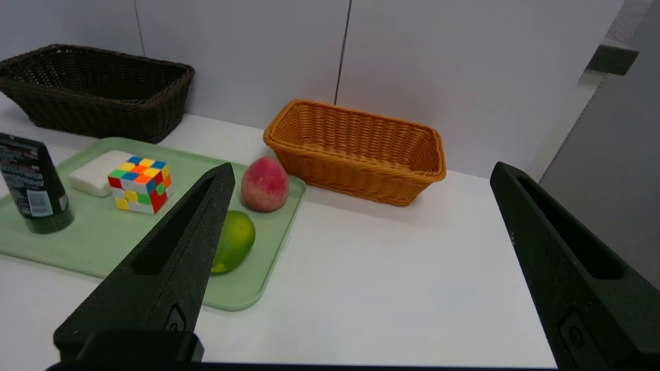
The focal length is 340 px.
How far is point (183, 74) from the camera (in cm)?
62.9
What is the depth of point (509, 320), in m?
0.41
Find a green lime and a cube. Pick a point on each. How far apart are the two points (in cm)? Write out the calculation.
Green lime: at (237, 237), depth ≈ 38.6 cm
Cube: at (141, 178), depth ≈ 44.2 cm
Offset in the image plane ≈ 16.1 cm
Depth offset = 44.2 − 38.6 = 5.6 cm
Distance = √(offset in the image plane² + depth offset²) = √(16.1² + 5.6²) = 17.0 cm
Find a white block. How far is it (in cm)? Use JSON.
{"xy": [88, 178], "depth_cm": 47.2}
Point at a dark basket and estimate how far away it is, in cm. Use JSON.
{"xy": [65, 94], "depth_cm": 51.8}
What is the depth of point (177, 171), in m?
0.56
